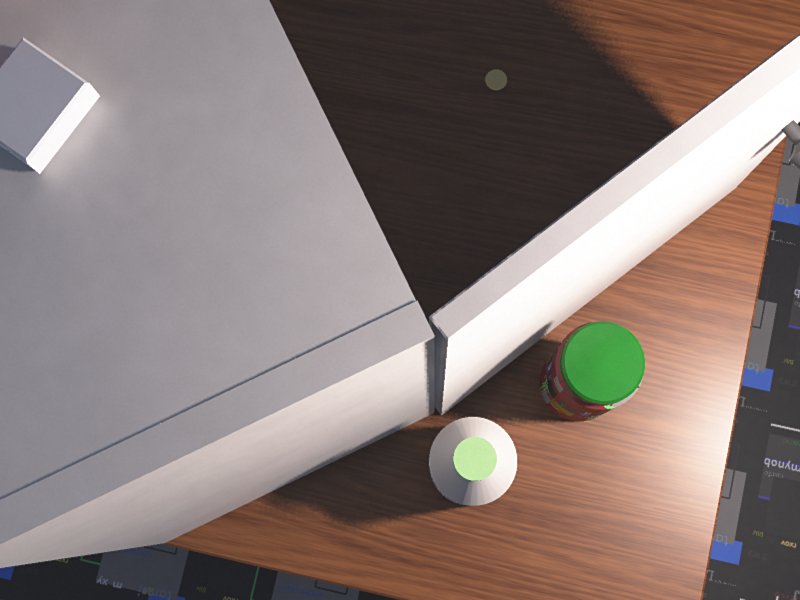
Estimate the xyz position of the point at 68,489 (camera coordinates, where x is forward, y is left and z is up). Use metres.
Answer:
(0.528, 0.144, -0.083)

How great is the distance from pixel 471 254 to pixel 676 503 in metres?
0.263

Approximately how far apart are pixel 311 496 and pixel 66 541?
0.368m

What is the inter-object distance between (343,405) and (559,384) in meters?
0.276

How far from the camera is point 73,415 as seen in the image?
53.3 cm

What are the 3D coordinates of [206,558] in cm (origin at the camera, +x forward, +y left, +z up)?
(161.3, 25.8, -34.4)

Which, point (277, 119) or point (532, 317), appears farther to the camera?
point (532, 317)

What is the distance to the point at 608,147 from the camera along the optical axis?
3.371 ft

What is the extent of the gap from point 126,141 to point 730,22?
65.9 centimetres

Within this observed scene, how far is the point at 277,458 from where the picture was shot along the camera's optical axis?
29.10 inches

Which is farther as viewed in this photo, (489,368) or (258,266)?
(489,368)

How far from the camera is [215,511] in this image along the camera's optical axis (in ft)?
2.995

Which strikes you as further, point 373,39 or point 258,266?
point 373,39

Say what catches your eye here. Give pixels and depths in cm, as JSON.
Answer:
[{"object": "bottle", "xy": [472, 461], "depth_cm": 83.4}, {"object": "jar", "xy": [592, 371], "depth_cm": 84.3}]

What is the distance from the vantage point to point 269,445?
2.125 feet

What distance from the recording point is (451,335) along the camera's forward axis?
1.754 feet

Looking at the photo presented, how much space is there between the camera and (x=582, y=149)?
1.028 meters

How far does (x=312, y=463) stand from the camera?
906 mm
